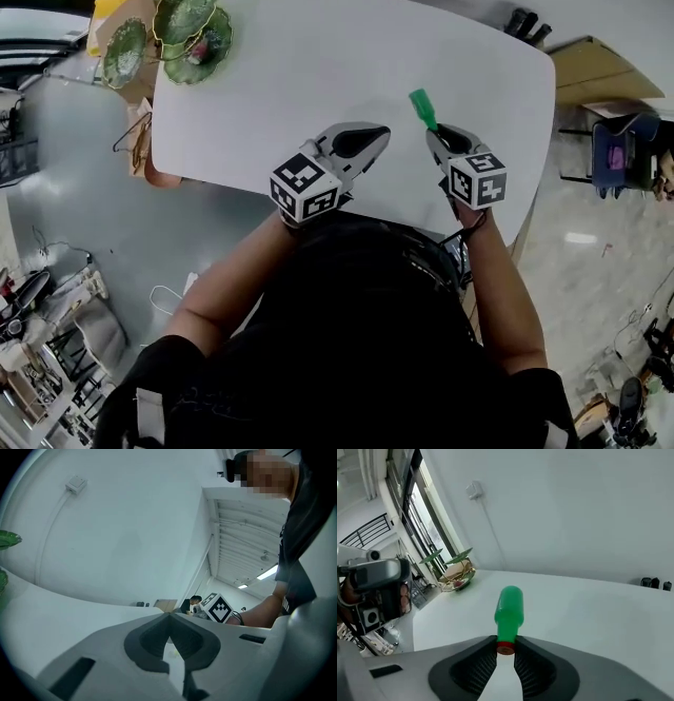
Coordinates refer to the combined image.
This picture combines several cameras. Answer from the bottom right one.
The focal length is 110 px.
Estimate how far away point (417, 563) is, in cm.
315.0
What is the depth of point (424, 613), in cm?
59.7
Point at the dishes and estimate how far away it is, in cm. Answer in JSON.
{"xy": [460, 583], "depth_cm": 65.1}
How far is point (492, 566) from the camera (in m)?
0.834
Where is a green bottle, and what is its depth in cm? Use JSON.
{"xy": [509, 609], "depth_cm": 11.9}
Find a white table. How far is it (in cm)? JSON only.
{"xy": [604, 613], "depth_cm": 21.9}
